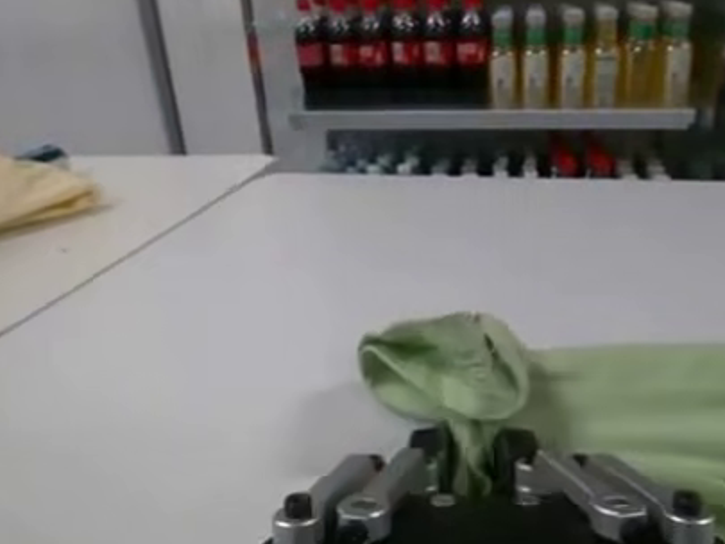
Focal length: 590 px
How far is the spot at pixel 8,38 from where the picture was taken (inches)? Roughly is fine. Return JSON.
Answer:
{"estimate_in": 83}
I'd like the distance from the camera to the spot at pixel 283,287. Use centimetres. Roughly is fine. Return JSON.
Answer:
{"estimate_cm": 36}
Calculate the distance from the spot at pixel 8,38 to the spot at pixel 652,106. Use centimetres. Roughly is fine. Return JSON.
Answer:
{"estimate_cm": 203}
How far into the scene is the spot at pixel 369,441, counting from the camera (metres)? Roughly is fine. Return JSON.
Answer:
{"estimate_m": 0.24}
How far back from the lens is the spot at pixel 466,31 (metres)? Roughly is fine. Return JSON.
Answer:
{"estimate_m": 1.23}
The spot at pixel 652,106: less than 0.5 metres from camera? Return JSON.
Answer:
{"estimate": false}
